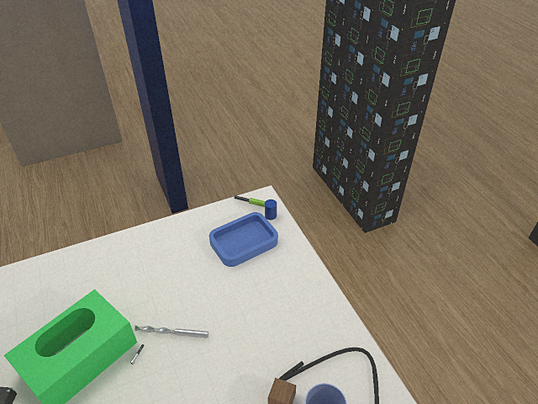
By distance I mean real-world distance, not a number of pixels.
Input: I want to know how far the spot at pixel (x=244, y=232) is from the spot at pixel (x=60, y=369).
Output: 352mm.
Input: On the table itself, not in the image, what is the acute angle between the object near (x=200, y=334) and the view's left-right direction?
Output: 6 degrees.
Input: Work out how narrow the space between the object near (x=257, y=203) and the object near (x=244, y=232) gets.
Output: 30mm.
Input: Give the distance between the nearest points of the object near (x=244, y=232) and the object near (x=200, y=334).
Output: 123mm.
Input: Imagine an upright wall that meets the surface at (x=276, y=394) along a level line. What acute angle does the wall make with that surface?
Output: 90 degrees.
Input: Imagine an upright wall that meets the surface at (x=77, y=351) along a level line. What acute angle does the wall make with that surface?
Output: 90 degrees.
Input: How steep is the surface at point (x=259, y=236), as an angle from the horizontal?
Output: 0 degrees.
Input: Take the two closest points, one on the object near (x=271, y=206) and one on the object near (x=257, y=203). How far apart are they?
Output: 8mm.
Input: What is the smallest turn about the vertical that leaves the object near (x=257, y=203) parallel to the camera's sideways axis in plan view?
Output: 19 degrees.
